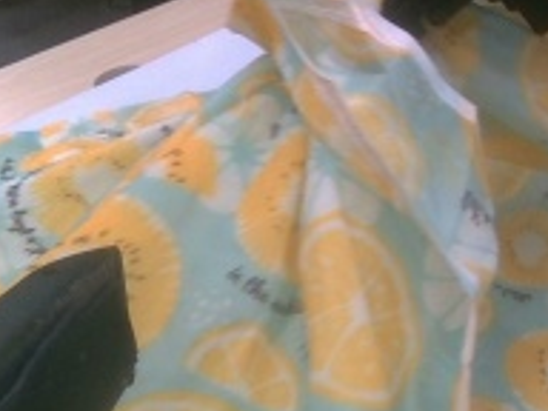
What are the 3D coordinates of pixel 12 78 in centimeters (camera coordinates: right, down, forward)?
(-18.3, -8.9, 46.5)

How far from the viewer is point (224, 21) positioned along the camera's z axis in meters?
0.53

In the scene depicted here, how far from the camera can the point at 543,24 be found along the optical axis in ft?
0.64

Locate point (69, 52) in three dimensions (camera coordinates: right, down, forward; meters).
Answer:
(-0.153, -0.116, 0.497)

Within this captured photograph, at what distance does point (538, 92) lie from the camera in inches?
8.70

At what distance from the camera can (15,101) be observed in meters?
0.44

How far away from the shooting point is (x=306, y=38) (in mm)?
195

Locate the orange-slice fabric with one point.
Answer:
(352, 306)

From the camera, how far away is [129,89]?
0.41 meters

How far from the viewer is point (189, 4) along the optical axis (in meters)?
0.56

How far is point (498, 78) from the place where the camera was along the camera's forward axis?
0.723 ft
